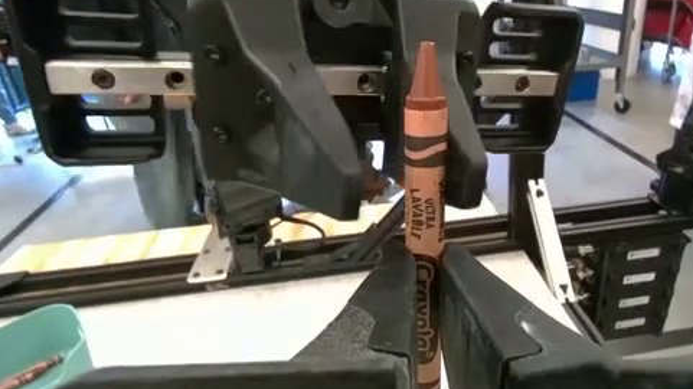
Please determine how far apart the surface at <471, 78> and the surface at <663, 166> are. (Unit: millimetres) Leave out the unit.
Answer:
672
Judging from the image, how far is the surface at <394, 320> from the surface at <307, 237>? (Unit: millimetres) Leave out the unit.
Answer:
610
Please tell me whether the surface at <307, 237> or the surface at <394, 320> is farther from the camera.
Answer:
surface at <307, 237>
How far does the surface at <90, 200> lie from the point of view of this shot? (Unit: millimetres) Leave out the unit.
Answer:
2977
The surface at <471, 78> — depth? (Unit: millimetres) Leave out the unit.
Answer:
164
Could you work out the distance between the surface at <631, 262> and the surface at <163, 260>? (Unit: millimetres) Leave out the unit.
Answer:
673
